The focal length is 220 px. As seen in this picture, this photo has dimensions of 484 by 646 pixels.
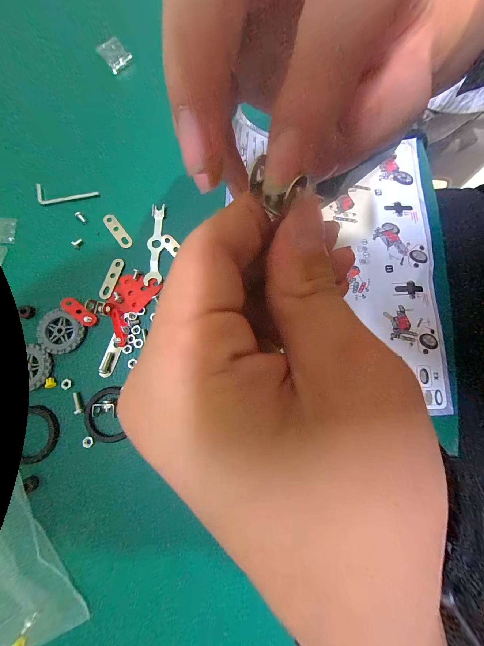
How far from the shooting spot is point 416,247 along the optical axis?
17.9 centimetres

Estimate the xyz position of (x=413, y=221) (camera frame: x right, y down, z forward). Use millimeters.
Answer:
(142, -84, 183)

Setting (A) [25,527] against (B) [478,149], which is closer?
(A) [25,527]

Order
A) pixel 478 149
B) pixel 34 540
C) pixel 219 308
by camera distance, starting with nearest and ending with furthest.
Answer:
pixel 219 308
pixel 34 540
pixel 478 149

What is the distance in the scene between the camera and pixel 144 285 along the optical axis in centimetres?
17.3

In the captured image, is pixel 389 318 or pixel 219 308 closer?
pixel 219 308

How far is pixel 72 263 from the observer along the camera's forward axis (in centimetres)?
17.7

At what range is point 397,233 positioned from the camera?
7.13 inches

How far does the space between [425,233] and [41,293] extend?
1.021 feet

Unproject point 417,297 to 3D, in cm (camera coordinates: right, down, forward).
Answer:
(13.6, -2.0, 17.2)

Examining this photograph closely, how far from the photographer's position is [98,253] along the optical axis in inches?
7.05

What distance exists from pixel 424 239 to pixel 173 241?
205 millimetres

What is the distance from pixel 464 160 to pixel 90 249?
782 millimetres

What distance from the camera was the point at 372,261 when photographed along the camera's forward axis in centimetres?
17.7

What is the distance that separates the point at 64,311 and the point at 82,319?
0.051 ft

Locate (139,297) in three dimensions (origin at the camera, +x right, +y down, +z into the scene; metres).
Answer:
(-0.080, -0.020, 0.172)

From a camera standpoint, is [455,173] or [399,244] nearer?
[399,244]

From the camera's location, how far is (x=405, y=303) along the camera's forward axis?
0.171m

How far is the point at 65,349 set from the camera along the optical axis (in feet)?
0.534

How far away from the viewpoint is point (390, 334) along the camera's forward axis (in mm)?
168

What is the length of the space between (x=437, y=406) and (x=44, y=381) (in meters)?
0.285

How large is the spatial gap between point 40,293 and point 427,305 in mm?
300

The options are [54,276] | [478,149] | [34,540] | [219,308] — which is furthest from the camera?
[478,149]
